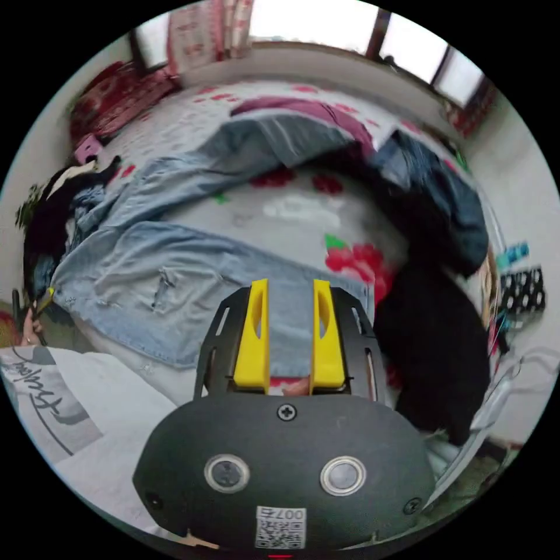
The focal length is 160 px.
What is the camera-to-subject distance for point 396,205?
0.244 m

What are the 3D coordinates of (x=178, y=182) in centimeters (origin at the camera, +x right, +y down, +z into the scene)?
(-25.6, -26.5, 32.8)

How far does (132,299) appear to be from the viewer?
0.859 ft

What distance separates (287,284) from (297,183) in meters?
0.235

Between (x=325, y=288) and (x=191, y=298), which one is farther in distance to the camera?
(x=191, y=298)

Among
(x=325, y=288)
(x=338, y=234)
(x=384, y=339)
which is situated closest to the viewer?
(x=325, y=288)

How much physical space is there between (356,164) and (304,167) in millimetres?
131

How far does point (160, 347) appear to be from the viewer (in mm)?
245

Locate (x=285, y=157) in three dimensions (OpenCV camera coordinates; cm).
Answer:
(1.5, -26.5, 28.0)

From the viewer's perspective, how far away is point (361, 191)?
33.2cm

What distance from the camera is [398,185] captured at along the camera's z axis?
207mm

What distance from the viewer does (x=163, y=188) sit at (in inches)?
12.82

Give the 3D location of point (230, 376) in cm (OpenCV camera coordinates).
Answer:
(-2.0, 3.8, 6.1)

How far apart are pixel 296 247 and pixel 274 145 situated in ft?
0.729

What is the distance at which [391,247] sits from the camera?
0.983 feet

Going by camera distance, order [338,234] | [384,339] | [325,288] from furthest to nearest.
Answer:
1. [338,234]
2. [384,339]
3. [325,288]

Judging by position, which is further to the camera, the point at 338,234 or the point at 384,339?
the point at 338,234

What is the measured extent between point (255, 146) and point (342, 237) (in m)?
0.279

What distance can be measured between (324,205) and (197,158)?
379mm

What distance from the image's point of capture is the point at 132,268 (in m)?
0.277

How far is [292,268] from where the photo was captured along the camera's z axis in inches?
11.13

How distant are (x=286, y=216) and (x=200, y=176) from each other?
0.247m
